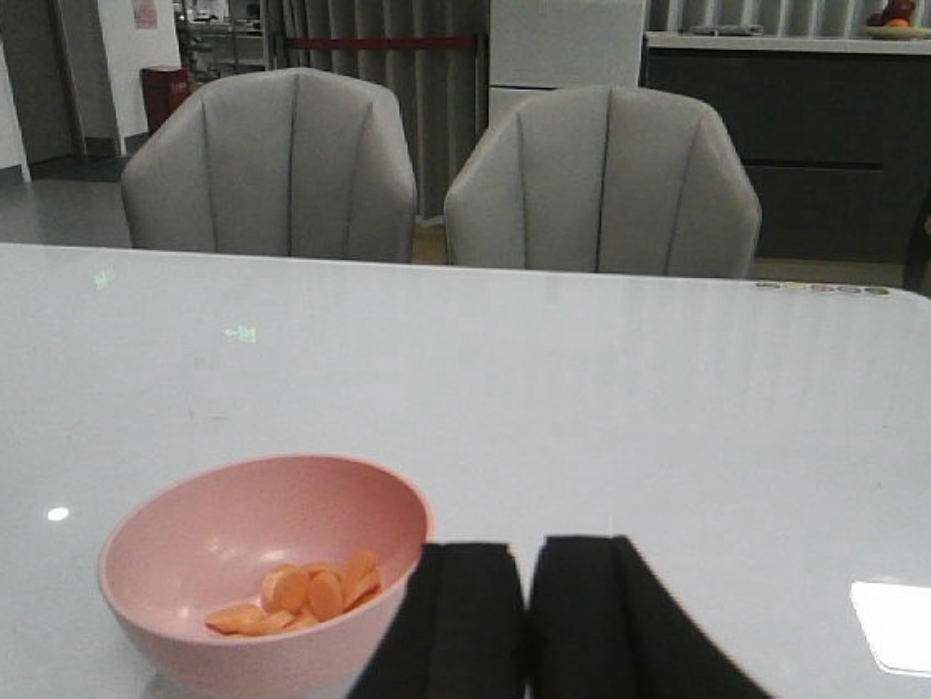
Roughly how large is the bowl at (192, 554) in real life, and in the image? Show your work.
Actual span ≈ 13.1 cm
Edge pixels: (118, 622), (431, 529)
Span in the image = √((431 − 118)² + (622 − 529)²) = 327 px
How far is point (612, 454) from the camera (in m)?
0.534
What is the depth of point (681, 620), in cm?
9.4
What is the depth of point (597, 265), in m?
1.349
